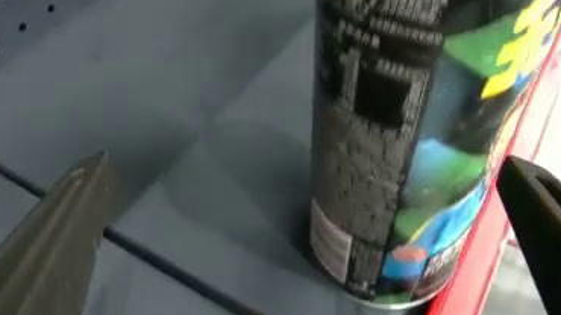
[request] Is the surface at 511,9 nearer the camera than the surface at 375,168, or is it the reverse?
[reply] surface at 511,9
[request] At what distance from the camera does the surface at 237,233 appear, in metres? A rough figure will do. Just the number.
[reply] 0.23
[request] Camera-to-surface at 167,114 range, in metres? A rough figure will do. Just the number.
[reply] 0.28
[request] In this picture, how far from the camera is the surface at 73,117, in metres? A rough figure will do. Just the number.
[reply] 0.29
[request] For this image, determine the depth of the surface at 126,8. Use metres. A rough figure will do. Just the number.
[reply] 0.36
[request] Estimate the distance that separates the surface at 511,9 and the surface at 73,117. Use metres. A rough figure will do. Just the number.
[reply] 0.24
